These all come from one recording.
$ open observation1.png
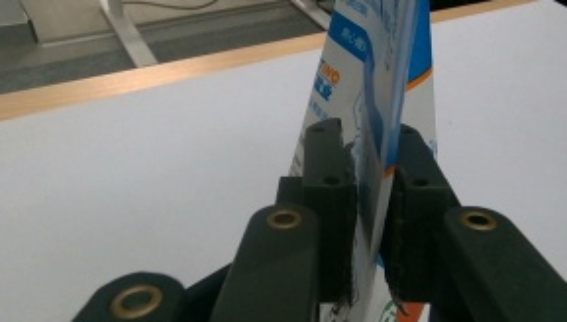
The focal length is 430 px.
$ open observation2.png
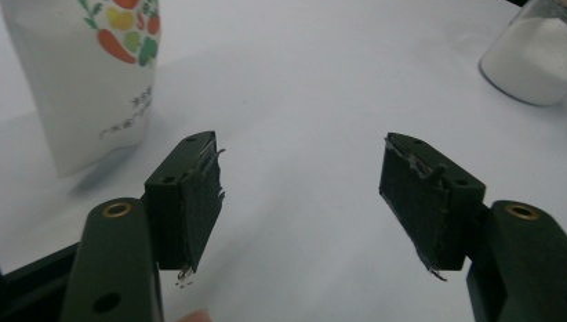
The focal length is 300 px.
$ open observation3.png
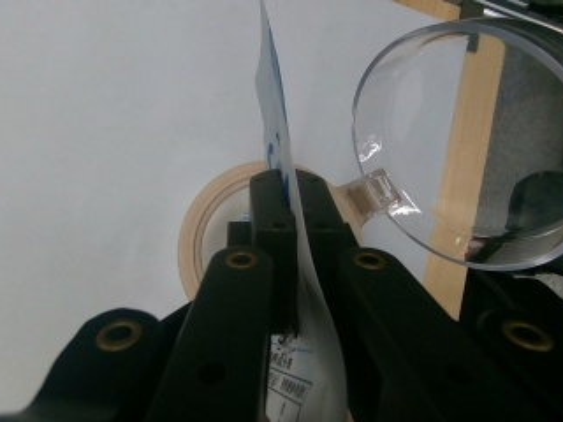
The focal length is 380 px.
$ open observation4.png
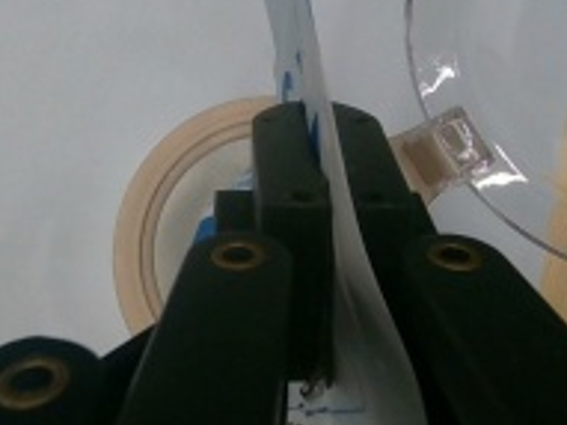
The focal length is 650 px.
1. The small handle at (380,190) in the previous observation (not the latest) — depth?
15.8cm
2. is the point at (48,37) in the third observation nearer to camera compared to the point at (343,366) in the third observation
No
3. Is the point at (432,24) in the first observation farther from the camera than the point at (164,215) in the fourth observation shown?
Yes
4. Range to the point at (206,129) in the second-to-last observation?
25.9cm
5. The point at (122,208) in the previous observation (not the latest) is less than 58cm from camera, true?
Yes
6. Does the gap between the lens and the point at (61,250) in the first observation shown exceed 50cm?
No
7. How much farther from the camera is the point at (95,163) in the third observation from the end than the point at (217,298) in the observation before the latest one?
8.7cm
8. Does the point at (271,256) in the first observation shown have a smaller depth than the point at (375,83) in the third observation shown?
Yes
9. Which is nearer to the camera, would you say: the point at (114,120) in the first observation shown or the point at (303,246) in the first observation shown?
The point at (303,246) in the first observation shown
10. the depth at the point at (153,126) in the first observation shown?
29.0cm
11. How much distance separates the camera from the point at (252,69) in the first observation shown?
35.0cm
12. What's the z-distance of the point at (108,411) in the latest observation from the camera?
6.3cm
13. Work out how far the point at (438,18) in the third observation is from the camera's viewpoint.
31.9cm
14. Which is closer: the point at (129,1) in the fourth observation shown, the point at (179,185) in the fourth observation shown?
The point at (179,185) in the fourth observation shown
